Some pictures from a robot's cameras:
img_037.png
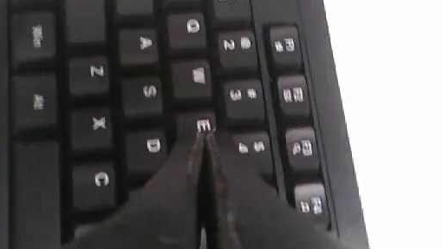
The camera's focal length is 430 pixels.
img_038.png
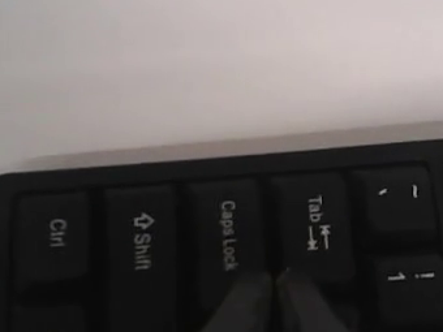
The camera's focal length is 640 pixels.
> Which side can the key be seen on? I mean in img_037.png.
Left
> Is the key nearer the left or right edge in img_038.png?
Right
